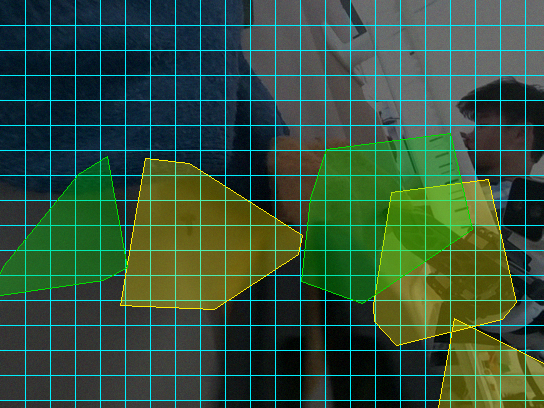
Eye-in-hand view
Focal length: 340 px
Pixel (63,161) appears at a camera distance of 7.2 centimetres.
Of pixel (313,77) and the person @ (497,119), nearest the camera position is pixel (313,77).
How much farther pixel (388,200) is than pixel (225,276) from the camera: 10.1 centimetres.
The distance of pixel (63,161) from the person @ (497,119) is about 104.1 centimetres.
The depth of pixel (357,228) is 12.2 centimetres.
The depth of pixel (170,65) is 9.8 centimetres.
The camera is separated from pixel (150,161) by 7.8 centimetres.
